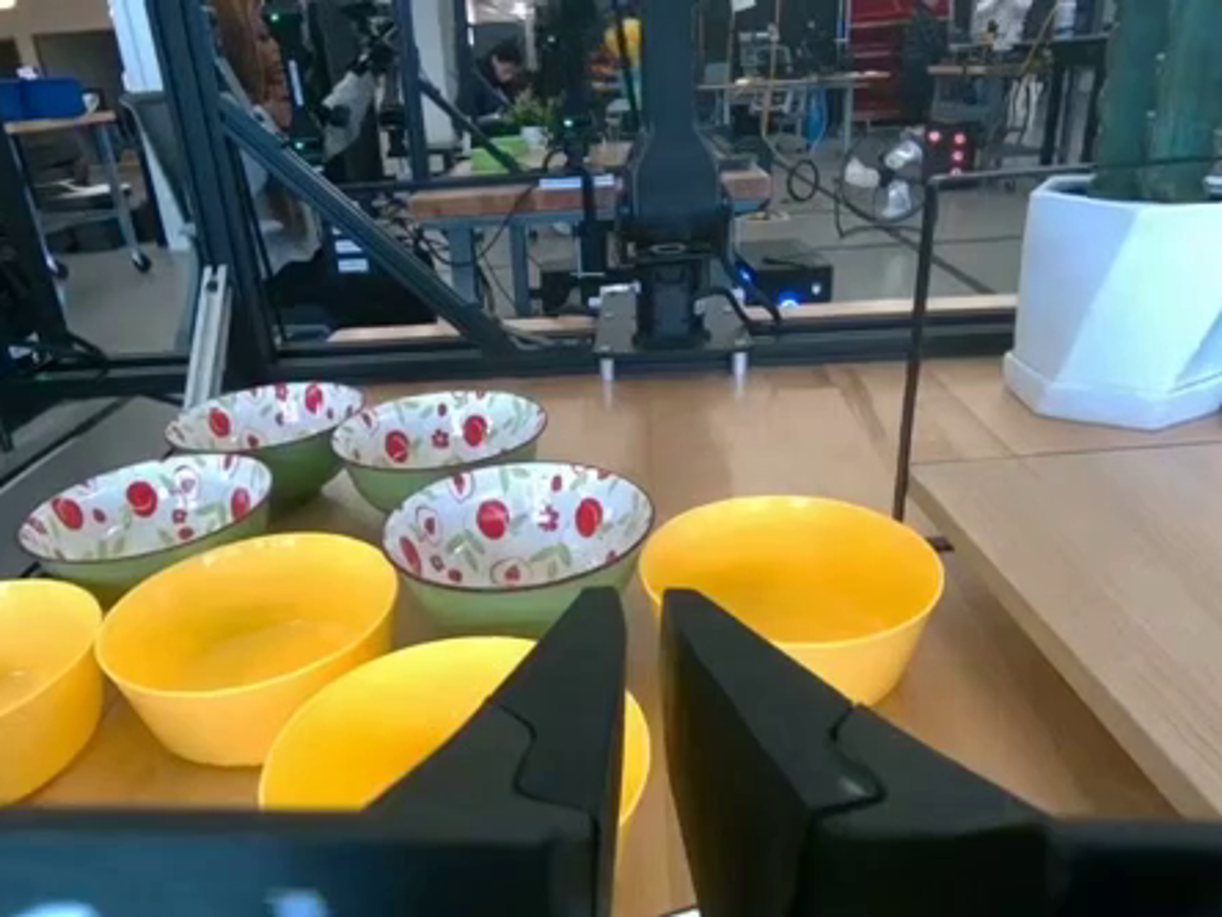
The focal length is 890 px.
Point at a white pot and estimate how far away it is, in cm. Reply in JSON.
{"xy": [1138, 285], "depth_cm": 52.6}
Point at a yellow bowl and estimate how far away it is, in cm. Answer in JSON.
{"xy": [262, 618], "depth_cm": 42.2}
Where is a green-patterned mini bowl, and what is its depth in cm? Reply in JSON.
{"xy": [238, 422], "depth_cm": 58.5}
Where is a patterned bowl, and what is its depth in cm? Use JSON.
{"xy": [433, 436], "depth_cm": 55.1}
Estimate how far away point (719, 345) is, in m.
0.703
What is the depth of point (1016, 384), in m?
0.610
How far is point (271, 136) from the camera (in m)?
0.719
